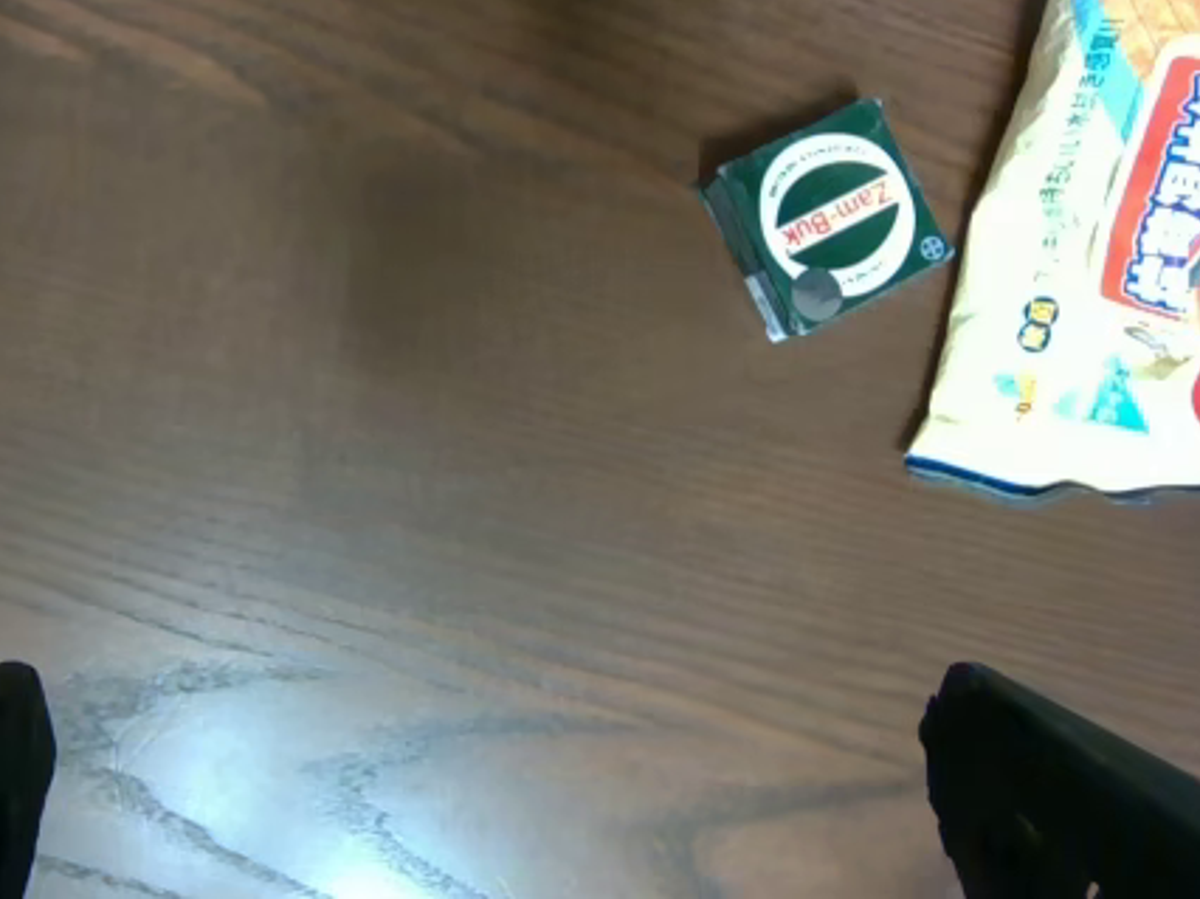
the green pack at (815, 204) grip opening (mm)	65
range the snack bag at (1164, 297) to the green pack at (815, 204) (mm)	116
